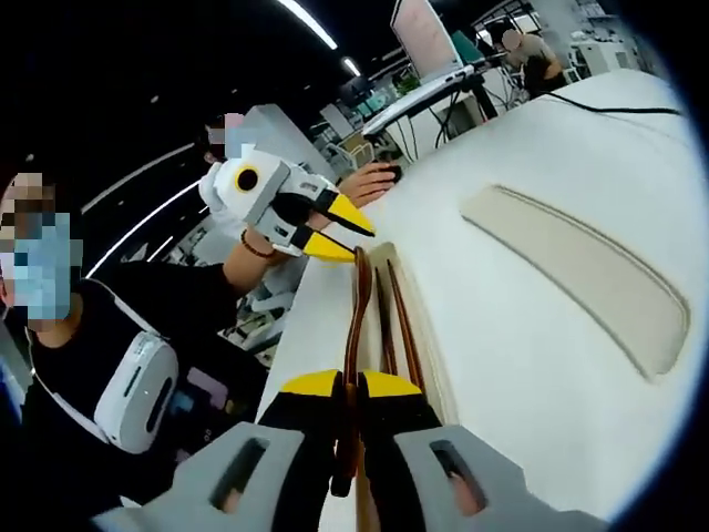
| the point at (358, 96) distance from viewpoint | 121 in |
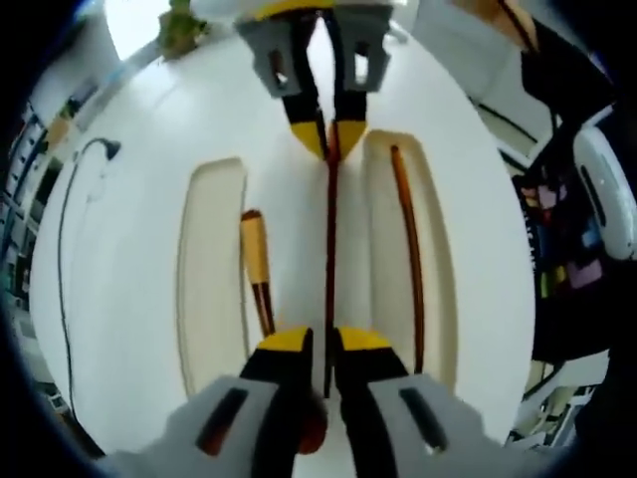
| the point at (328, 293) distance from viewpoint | 5 in |
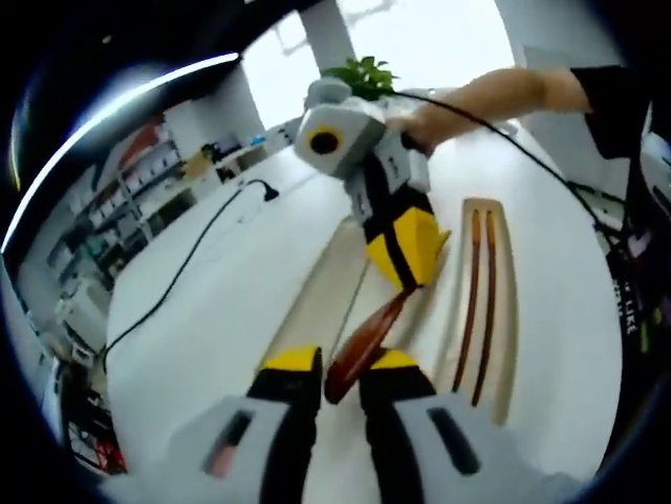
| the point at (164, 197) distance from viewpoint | 79 in |
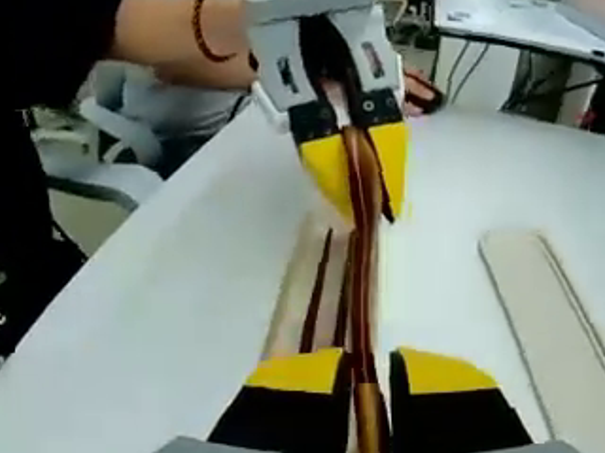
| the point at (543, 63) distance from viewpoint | 70 in |
